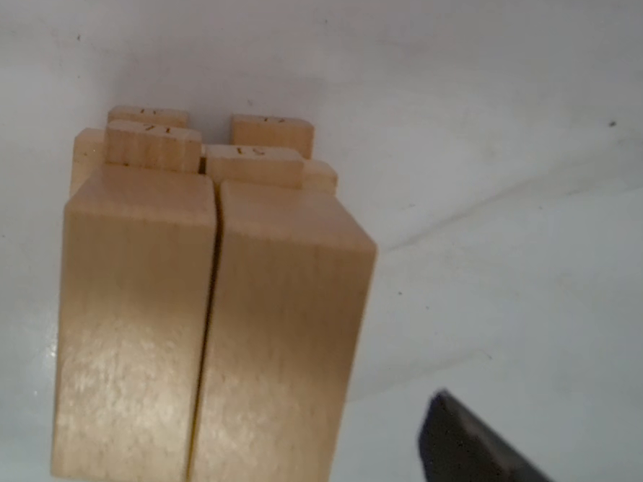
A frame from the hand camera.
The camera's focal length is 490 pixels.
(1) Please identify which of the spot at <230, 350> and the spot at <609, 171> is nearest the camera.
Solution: I'd say the spot at <230, 350>.
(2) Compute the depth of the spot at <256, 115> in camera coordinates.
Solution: The camera is 15.6cm from the spot at <256, 115>.
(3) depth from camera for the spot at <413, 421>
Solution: Approximately 21.3cm.
